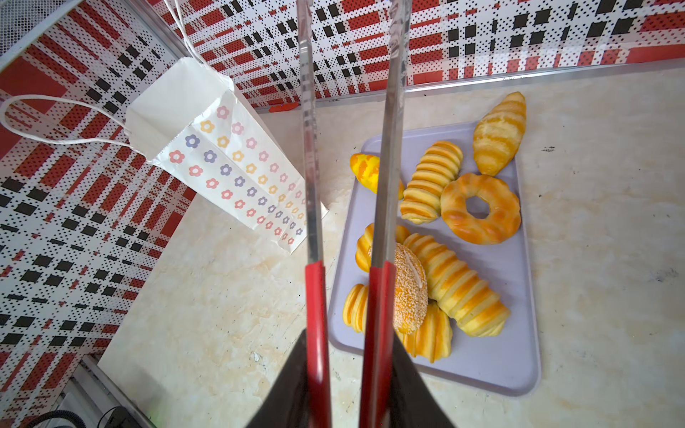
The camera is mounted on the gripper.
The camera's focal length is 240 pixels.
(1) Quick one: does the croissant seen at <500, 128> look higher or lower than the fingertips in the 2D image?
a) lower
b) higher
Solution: b
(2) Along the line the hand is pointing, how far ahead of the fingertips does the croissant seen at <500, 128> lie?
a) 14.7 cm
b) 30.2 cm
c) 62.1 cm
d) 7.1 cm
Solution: b
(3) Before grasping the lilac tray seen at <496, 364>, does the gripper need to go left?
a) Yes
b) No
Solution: b
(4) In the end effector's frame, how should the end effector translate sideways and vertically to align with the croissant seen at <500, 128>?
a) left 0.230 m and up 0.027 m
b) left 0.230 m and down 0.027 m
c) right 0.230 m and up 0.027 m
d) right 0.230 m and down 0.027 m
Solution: c
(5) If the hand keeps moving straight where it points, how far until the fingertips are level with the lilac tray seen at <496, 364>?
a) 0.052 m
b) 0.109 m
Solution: b
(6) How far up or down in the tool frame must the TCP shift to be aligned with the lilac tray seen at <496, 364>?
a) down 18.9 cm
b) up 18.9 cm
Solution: a
